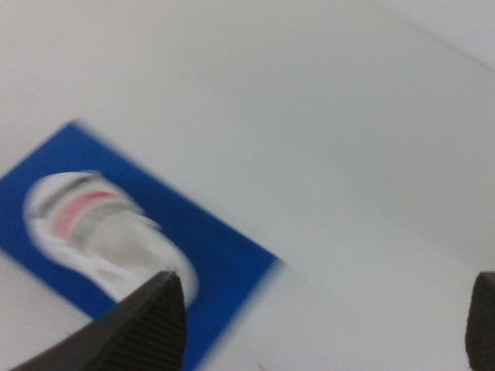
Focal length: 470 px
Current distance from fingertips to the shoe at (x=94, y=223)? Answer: 23.8 cm
